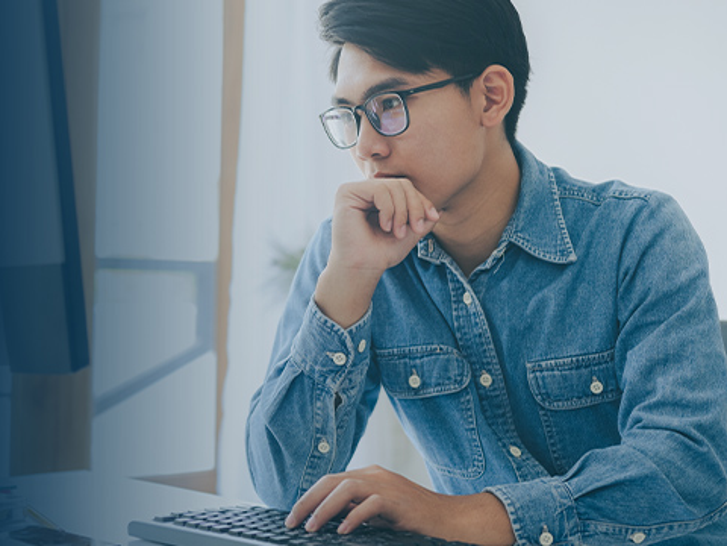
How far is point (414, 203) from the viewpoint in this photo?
1.00 metres

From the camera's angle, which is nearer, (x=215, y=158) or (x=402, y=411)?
(x=402, y=411)

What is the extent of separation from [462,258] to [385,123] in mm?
240

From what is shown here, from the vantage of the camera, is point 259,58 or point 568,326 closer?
point 568,326

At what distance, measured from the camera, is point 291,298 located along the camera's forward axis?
3.81 feet

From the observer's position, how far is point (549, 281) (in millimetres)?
1081

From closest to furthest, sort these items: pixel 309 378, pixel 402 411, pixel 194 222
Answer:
pixel 309 378 → pixel 402 411 → pixel 194 222

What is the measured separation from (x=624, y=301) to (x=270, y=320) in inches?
68.4

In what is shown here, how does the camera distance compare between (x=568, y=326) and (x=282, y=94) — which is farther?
(x=282, y=94)

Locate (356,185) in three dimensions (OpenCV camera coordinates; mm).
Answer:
(-8, -109, 1021)

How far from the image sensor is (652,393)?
91cm

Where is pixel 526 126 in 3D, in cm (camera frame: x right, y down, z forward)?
(54, -49, 272)

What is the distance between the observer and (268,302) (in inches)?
103

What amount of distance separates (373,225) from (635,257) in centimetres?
33

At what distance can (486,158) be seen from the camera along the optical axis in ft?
3.87

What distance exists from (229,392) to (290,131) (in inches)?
34.3

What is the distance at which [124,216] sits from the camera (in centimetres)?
216

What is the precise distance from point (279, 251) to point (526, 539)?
1948 mm

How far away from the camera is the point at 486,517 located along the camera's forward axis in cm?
75

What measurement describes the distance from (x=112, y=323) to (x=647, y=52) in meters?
1.72

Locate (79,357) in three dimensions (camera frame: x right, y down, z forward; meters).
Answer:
(-0.27, 0.08, 0.78)

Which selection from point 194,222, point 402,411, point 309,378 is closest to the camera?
point 309,378

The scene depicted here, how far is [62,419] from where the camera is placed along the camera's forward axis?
1.77 metres
